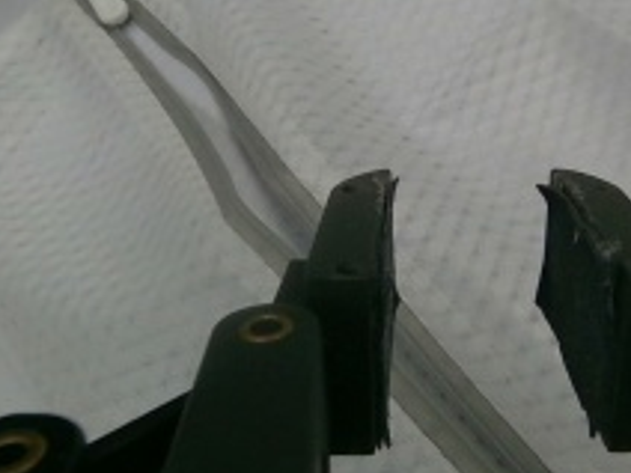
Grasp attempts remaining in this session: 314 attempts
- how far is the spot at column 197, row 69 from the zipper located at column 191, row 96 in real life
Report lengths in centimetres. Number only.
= 1.1
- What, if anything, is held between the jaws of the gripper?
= The gripper is not holding anything between its jaws.
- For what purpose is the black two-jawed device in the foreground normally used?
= Grasping and moving objects
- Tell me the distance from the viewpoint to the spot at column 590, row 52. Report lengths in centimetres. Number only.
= 17.3
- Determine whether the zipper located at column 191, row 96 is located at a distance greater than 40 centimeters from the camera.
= nope
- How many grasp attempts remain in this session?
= There are 314 grasp attempts remaining in this session.
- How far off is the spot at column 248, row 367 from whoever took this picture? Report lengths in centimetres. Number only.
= 6.6
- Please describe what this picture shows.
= The picture shows the open black jaws of a gripper above a white, textured material crossed diagonally by a grey, zipper-like strip with a white piece near its upper end.
